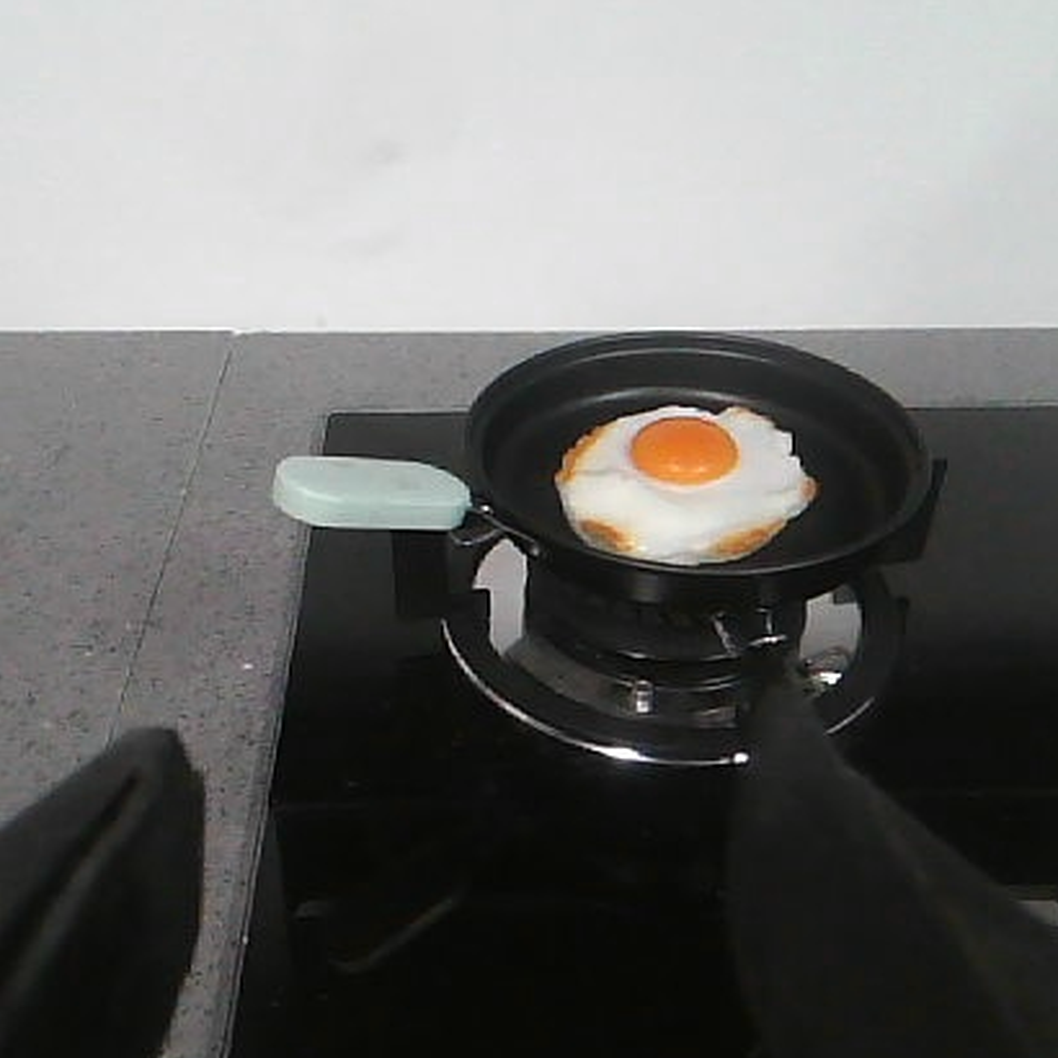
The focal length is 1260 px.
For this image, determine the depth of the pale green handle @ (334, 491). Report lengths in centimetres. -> 37.3cm
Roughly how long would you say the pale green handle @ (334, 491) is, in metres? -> 0.062m
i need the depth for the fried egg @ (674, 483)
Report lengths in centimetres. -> 45.3cm
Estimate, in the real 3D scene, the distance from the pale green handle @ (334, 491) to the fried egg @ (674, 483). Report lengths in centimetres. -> 13.8cm
